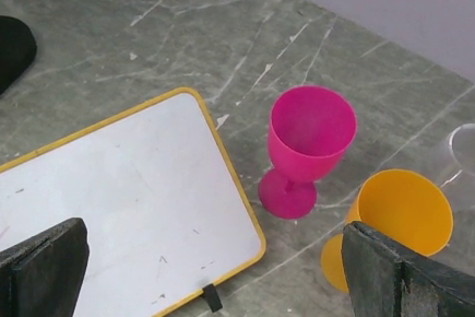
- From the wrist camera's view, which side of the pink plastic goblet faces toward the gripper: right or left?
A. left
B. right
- A.
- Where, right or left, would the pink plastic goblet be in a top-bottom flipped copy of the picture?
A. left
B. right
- B.
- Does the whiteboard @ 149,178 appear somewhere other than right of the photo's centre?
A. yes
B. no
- A.
